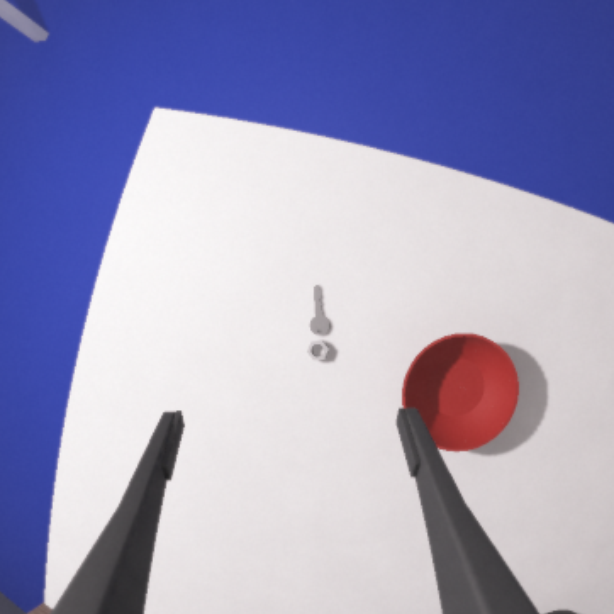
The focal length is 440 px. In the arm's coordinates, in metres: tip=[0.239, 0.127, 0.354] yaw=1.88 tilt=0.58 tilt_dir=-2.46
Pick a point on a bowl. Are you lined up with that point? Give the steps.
Bowl: pixel (462, 390)
Going straight down, the gripper lands at: (353, 353)
Offset right in the picture ≈ 0.110 m
Offset up in the picture ≈ -0.039 m
Picture right, in the arm's axes = (cos(yaw), sin(yaw)) = (cos(1.88), sin(1.88)) = (-0.304, 0.953)
Picture up, in the arm's axes = (-sin(yaw), cos(yaw)) = (-0.953, -0.304)
Move = offset right · picture right + offset up · picture up = 0.110 · (-0.304, 0.953) + (-0.039) · (-0.953, -0.304) = (0.004, 0.117) m
Target = tip + move = (0.239, 0.127) + (0.004, 0.117) = (0.243, 0.244) m
Distance to move = √(0.004² + 0.117²) = 0.117 m
Lined up (within 0.02 m)? 0.117 ≥ 0.02, so no
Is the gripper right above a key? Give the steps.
Key: pixel (319, 318)
Going straight down, the gripper lands at: (353, 353)
Offset right in the picture ≈ -0.033 m
Offset up in the picture ≈ 0.037 m
Picture right, in the arm's axes = (cos(yaw), sin(yaw)) = (cos(1.88), sin(1.88)) = (-0.304, 0.953)
Picture up, in the arm's axes = (-sin(yaw), cos(yaw)) = (-0.953, -0.304)
Move = offset right · picture right + offset up · picture up = -0.033 · (-0.304, 0.953) + 0.037 · (-0.953, -0.304) = (-0.025, -0.043) m
Target = tip + move = (0.239, 0.127) + (-0.025, -0.043) = (0.214, 0.084) m
Distance to move = √((-0.025)² + (-0.043)²) = 0.050 m
Lined up (within 0.02 m)? 0.050 ≥ 0.02, so no
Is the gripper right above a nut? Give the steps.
Nut: pixel (311, 350)
Going straight down, the gripper lands at: (353, 353)
Offset right in the picture ≈ -0.041 m
Offset up in the picture ≈ 0.005 m
Picture right, in the arm's axes = (cos(yaw), sin(yaw)) = (cos(1.88), sin(1.88)) = (-0.304, 0.953)
Picture up, in the arm's axes = (-sin(yaw), cos(yaw)) = (-0.953, -0.304)
Move = offset right · picture right + offset up · picture up = -0.041 · (-0.304, 0.953) + 0.005 · (-0.953, -0.304) = (0.008, -0.041) m
Target = tip + move = (0.239, 0.127) + (0.008, -0.041) = (0.247, 0.086) m
Distance to move = √(0.008² + (-0.041)²) = 0.042 m
Lined up (within 0.02 m)? 0.042 ≥ 0.02, so no
